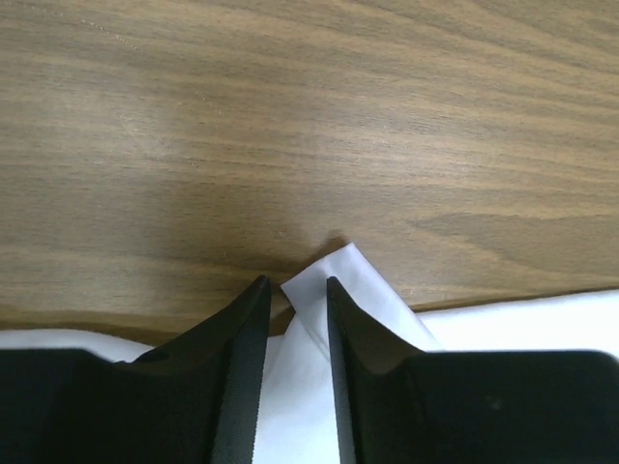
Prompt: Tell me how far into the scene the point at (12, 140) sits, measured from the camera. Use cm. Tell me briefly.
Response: The scene depth at the point at (12, 140) is 11.8 cm.

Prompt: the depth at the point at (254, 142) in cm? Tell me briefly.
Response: The scene depth at the point at (254, 142) is 13.6 cm.

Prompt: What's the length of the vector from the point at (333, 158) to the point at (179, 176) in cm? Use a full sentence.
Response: The point at (333, 158) and the point at (179, 176) sit about 5.7 cm from each other.

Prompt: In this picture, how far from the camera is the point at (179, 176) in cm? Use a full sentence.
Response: The point at (179, 176) lies at roughly 13.3 cm from the camera.

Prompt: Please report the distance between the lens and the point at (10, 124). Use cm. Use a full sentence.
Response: The point at (10, 124) lies at roughly 11.6 cm from the camera.

